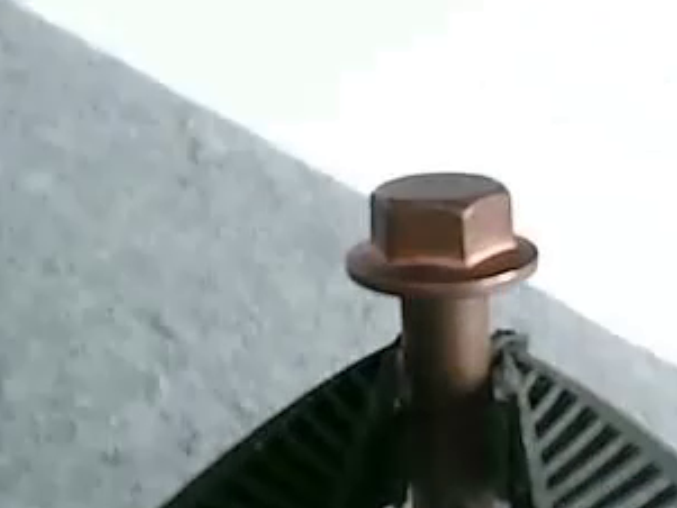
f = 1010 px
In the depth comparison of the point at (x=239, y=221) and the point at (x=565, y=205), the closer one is the point at (x=239, y=221).
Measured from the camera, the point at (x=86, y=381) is thirty centimetres away.
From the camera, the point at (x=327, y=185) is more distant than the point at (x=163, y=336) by sixteen centimetres.
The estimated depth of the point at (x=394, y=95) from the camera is forty-eight centimetres.
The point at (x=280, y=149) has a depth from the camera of forty-nine centimetres.
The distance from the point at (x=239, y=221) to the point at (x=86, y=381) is thirteen centimetres.
